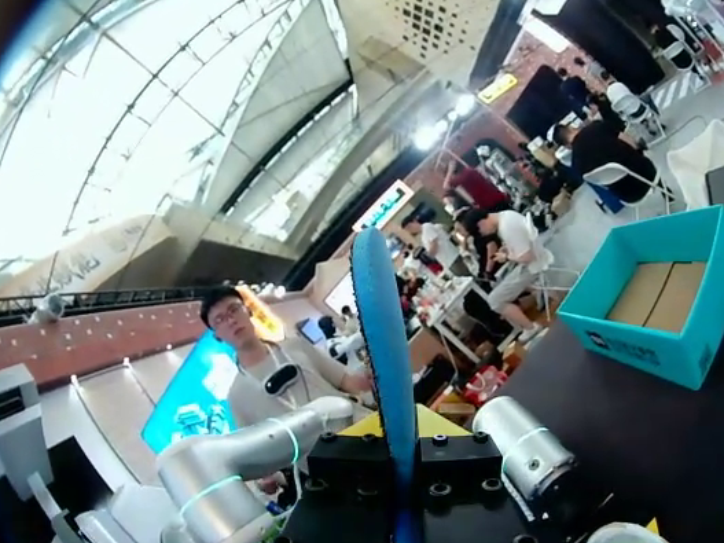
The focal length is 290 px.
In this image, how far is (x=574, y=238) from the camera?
8.769 ft

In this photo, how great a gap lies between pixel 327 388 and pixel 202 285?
5.345m

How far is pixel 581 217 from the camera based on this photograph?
284.6cm

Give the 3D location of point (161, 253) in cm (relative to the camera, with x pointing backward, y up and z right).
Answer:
(-424.9, 40.7, -359.5)

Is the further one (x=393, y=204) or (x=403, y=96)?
(x=393, y=204)

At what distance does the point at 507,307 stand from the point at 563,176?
10.469 ft

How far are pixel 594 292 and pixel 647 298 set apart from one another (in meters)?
0.146

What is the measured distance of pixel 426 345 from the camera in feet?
8.388

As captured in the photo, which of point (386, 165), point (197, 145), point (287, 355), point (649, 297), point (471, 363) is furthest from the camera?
point (386, 165)

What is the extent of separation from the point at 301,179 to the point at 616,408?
671.8 centimetres

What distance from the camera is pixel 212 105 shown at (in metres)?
3.875

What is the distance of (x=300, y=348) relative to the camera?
1.163 m

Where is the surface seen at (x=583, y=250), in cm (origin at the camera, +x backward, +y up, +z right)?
(-232.3, 27.1, 222.7)

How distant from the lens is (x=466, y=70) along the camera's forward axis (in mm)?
4841

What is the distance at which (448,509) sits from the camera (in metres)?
0.053

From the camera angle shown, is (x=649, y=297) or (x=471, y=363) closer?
(x=649, y=297)

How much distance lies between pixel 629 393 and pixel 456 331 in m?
2.451

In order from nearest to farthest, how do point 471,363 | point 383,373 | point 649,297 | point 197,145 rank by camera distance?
point 383,373
point 649,297
point 471,363
point 197,145

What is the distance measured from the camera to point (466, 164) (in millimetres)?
5883

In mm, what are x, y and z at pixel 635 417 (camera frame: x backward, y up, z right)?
(-272, -238, 452)

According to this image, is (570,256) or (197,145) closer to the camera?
(570,256)

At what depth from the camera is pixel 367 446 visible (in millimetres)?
76

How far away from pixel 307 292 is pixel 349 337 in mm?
4745
